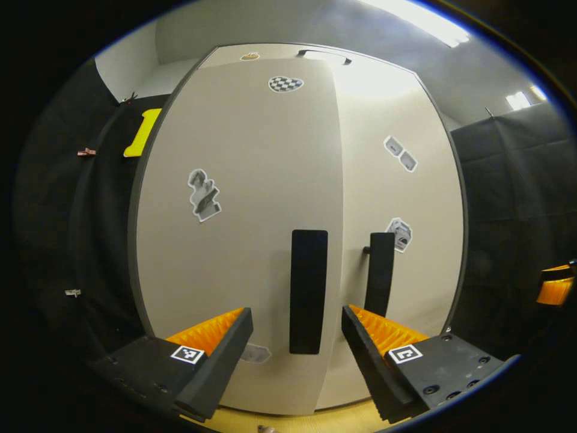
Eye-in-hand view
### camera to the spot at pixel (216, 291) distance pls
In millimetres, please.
That's 180 millimetres.

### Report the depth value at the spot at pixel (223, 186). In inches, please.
Approximately 7.7 inches.

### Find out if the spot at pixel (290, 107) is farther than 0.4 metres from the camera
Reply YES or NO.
NO.

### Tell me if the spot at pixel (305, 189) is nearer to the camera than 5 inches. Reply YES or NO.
NO.

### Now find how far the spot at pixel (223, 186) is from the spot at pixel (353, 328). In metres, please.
That's roughly 0.188 metres.

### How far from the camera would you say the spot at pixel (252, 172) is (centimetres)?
Its depth is about 19.7 centimetres.

